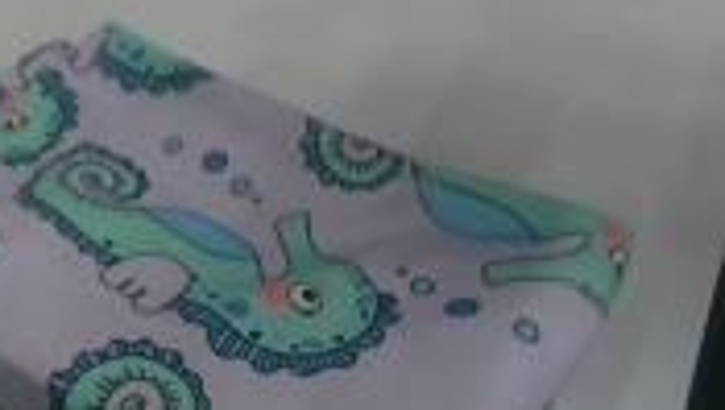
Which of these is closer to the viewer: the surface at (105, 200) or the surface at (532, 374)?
the surface at (532, 374)
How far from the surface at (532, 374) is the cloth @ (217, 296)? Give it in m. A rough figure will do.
0.08 m
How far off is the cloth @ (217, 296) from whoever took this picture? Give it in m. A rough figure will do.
0.23 m
